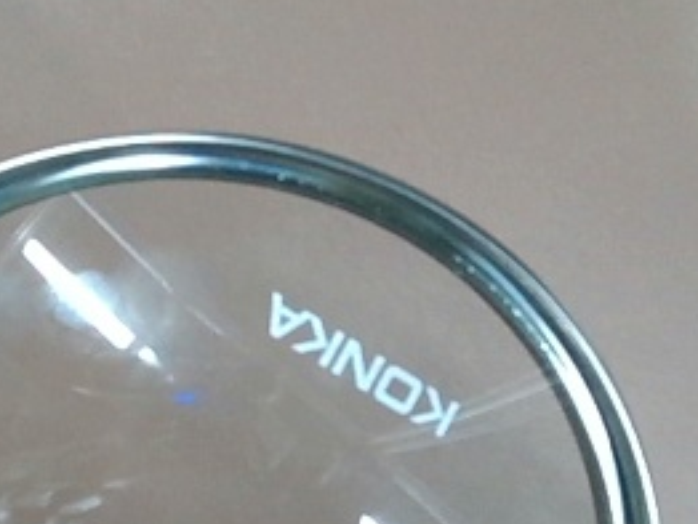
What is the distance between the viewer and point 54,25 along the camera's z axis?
1.359ft

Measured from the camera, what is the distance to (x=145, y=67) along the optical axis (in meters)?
0.42

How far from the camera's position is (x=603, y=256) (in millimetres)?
479

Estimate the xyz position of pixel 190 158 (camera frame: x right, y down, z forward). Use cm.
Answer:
(-2.7, -1.7, 17.4)

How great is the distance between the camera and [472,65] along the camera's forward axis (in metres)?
0.46

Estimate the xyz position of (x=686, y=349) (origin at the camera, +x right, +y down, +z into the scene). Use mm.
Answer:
(155, 42, 494)

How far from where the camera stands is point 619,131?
474 mm

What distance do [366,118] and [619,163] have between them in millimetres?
117

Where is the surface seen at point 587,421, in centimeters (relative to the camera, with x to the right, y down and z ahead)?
(4.2, 2.9, 18.6)

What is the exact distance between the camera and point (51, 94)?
417mm

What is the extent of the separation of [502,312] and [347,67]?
274mm

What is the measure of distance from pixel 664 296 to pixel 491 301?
0.33 meters

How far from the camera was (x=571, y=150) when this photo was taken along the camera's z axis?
1.541 feet

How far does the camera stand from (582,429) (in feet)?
0.61

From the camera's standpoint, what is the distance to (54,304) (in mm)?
423
